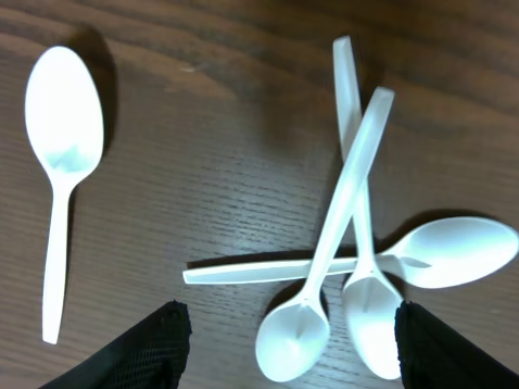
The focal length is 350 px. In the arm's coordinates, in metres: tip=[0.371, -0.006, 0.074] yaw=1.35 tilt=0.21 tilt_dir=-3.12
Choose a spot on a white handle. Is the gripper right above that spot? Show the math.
White handle: pixel (54, 264)
Where the gripper would land: (294, 221)
Error right in the picture: about -0.132 m
Error up in the picture: about -0.030 m
Picture right, in the arm's axes = (cos(yaw), sin(yaw)) = (cos(1.35), sin(1.35)) = (0.219, 0.976)
Picture up, in the arm's axes = (-sin(yaw), cos(yaw)) = (-0.976, 0.219)
Move = error right * picture right + error up * picture up = -0.132 * (0.219, 0.976) + (-0.030) * (-0.976, 0.219) = (0.000, -0.135) m
Goal = tip + move = (0.371, -0.006) + (0.000, -0.135) = (0.371, -0.141) m
Length of the move = sqrt(0.000^2 + (-0.135)^2) = 0.135 m
Lined up (within 0.02 m)? 0.135 >= 0.02, so no
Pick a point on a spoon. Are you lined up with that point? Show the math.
Spoon: pixel (62, 99)
Where the gripper would land: (294, 221)
Error right in the picture: about -0.103 m
Error up in the picture: about 0.058 m
Picture right, in the arm's axes = (cos(yaw), sin(yaw)) = (cos(1.35), sin(1.35)) = (0.219, 0.976)
Picture up, in the arm's axes = (-sin(yaw), cos(yaw)) = (-0.976, 0.219)
Move = error right * picture right + error up * picture up = -0.103 * (0.219, 0.976) + 0.058 * (-0.976, 0.219) = (-0.079, -0.088) m
Goal = tip + move = (0.371, -0.006) + (-0.079, -0.088) = (0.292, -0.094) m
Length of the move = sqrt((-0.079)^2 + (-0.088)^2) = 0.118 m
Lined up (within 0.02 m)? 0.118 >= 0.02, so no
